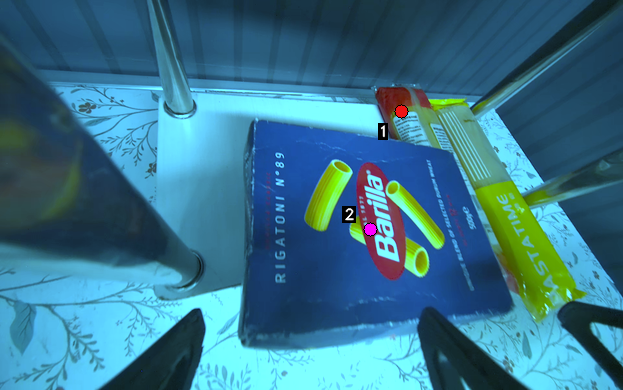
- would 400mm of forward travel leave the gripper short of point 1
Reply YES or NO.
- NO
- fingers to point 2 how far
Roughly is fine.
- Around 84mm, I'd say.
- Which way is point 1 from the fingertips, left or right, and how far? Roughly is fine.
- Roughly 129mm right.
